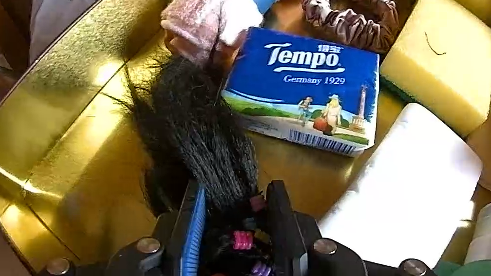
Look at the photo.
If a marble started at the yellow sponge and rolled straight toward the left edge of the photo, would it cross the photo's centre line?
yes
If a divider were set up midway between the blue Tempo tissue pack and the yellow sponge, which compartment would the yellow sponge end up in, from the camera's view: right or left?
right
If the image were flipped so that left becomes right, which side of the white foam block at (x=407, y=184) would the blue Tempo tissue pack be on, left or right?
right
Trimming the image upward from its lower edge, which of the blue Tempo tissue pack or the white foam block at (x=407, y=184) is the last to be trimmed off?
the blue Tempo tissue pack
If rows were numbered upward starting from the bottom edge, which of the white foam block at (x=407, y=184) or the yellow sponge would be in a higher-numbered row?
the yellow sponge
